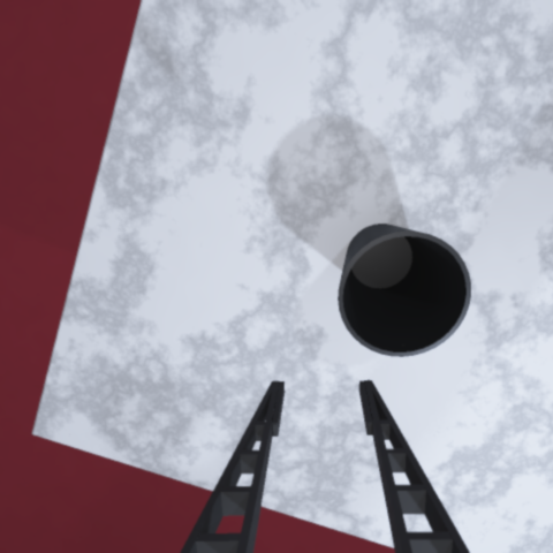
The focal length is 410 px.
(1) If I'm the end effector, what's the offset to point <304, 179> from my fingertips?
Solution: Move 0 inches to the left, 3 inches up and 7 inches forward.
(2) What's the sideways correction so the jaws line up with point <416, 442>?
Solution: 4 inches to the right, approximately.
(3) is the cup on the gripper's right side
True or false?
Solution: true
